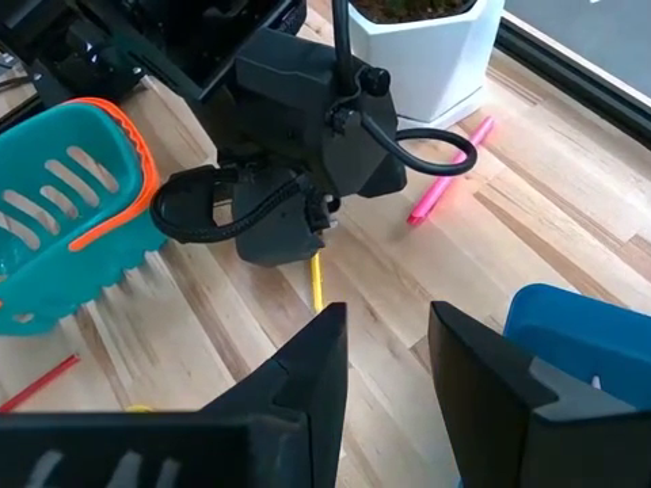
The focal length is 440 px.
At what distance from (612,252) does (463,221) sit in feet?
0.40

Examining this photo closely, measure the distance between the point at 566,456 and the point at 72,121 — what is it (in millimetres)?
495

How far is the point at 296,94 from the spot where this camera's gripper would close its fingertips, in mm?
153

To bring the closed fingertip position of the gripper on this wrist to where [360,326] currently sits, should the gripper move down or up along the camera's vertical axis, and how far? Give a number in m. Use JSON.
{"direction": "down", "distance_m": 0.051}

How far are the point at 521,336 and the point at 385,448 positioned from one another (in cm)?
13.6

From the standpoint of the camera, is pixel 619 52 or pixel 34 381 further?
pixel 619 52

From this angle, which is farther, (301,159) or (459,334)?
(301,159)

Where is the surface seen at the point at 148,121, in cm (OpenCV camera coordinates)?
(-21.0, -14.7, 53.7)

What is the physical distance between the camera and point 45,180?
18.72 inches

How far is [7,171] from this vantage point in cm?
44.8

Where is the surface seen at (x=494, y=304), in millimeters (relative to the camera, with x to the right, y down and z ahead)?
(139, 50, 354)

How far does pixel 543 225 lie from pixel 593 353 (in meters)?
0.11

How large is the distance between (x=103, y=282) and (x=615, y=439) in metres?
0.46

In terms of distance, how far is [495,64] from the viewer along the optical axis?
17.50 inches

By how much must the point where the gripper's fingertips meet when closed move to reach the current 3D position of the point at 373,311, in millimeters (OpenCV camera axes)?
(25, 39, 268)

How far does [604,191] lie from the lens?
36.6cm

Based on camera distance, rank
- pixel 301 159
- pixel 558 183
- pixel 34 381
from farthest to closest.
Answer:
pixel 34 381 > pixel 558 183 > pixel 301 159

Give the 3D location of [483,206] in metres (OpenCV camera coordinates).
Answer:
(0.143, -0.034, 0.389)

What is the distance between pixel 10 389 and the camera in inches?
17.09

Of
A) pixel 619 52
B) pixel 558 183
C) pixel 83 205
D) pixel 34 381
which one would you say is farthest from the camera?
pixel 619 52

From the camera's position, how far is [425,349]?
0.35 meters

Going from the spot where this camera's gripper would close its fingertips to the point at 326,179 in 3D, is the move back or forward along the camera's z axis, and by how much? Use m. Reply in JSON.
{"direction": "forward", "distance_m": 0.146}

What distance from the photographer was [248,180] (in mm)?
323

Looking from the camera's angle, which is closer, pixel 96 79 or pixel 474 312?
pixel 474 312

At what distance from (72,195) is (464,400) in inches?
20.40

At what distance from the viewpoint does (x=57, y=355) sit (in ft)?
1.43

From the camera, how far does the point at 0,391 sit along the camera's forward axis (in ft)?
1.43
